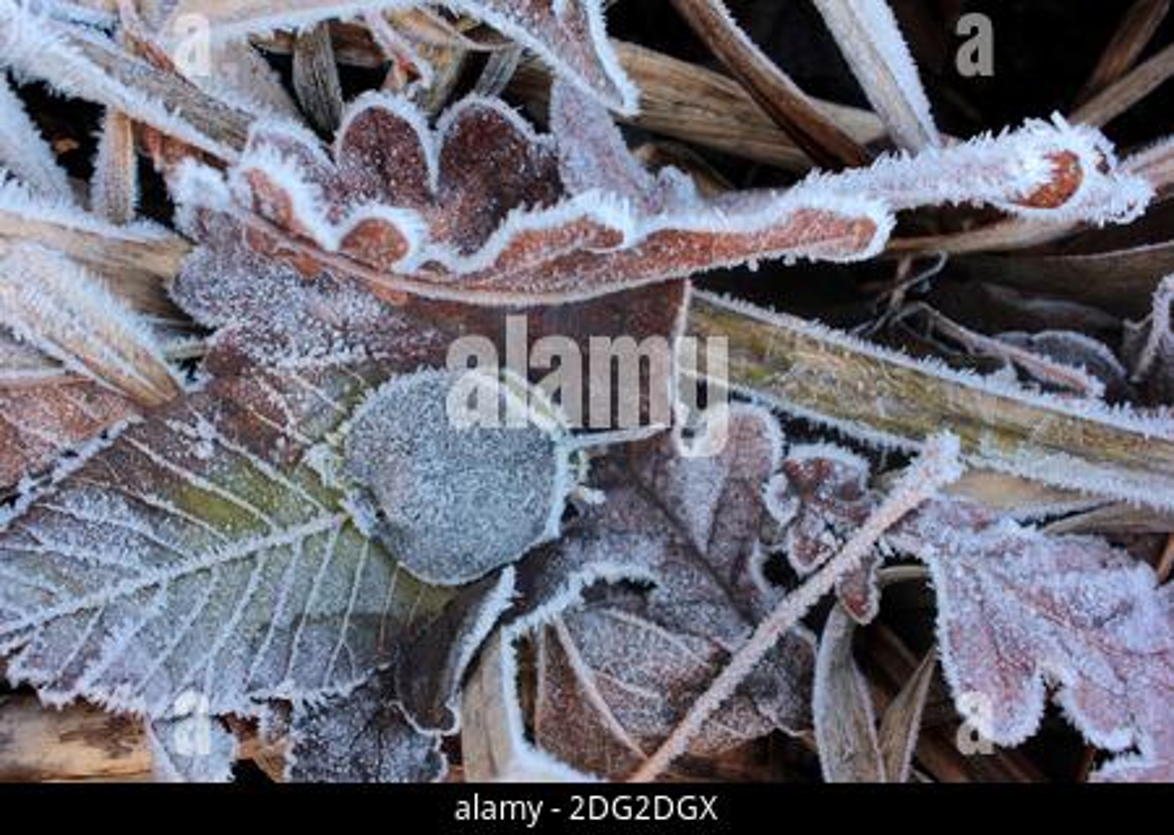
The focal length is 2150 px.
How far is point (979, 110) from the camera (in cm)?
23.6
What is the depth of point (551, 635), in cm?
21.0
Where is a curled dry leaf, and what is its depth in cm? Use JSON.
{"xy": [682, 609], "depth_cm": 21.1}
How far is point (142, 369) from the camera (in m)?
0.205
